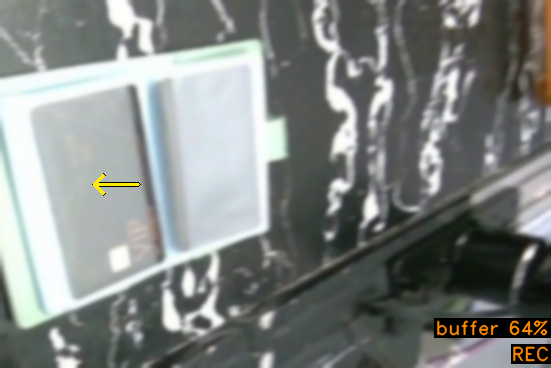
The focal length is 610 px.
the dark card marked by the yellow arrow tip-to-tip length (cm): 8.2
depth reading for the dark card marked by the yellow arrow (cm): 26.5
